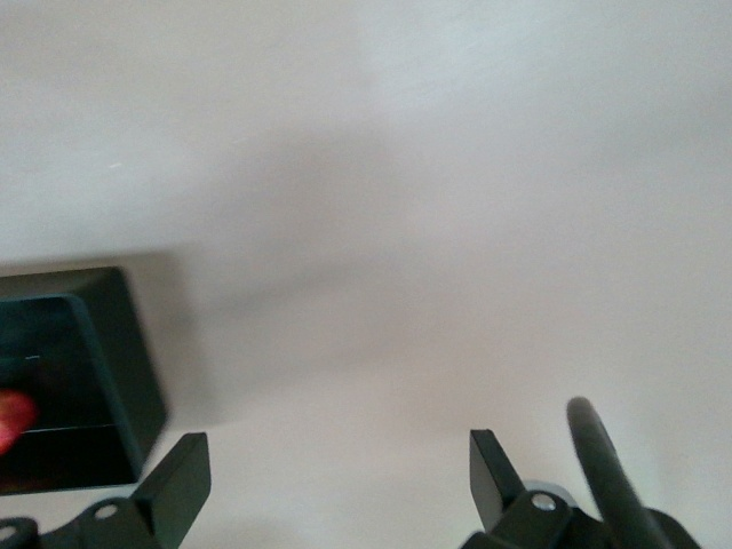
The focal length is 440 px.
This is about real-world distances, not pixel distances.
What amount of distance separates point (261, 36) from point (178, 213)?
0.210m

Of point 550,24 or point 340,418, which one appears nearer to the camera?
point 550,24

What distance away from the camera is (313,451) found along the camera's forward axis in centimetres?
62.1

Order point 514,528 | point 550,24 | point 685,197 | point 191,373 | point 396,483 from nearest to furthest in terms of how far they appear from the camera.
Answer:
point 514,528
point 550,24
point 685,197
point 191,373
point 396,483

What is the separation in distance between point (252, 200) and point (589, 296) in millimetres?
409

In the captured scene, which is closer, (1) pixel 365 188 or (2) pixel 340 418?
(1) pixel 365 188

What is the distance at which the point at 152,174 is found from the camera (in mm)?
485

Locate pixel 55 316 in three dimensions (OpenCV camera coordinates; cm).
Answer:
(-38.1, 4.9, 53.2)

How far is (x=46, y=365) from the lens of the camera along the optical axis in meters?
0.556

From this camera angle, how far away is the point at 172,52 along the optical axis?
0.440 meters

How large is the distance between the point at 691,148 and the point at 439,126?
0.266 metres

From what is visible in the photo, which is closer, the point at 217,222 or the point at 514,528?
the point at 514,528

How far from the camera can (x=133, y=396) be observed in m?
0.497

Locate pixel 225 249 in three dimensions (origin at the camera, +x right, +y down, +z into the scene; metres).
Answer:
(-0.167, -0.031, 0.515)

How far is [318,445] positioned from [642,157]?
53.3 cm

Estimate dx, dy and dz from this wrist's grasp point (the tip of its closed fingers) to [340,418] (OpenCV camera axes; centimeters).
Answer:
(-2.8, 13.2, 43.5)

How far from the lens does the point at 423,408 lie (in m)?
0.589

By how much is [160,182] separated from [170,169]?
0.064 feet

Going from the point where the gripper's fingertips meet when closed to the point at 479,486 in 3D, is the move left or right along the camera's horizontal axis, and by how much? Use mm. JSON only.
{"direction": "right", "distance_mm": 45}

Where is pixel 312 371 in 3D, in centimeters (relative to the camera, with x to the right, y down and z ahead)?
(-7.3, 12.3, 57.3)

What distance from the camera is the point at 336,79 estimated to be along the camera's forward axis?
1.462ft

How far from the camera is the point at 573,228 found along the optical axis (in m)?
0.495

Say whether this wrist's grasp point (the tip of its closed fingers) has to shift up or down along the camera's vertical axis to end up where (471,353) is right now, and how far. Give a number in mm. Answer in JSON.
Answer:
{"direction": "down", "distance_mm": 38}

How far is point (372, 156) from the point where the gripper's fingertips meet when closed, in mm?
362

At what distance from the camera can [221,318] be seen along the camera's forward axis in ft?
1.798

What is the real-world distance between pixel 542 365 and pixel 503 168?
256mm

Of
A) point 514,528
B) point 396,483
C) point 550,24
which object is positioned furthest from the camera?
point 396,483
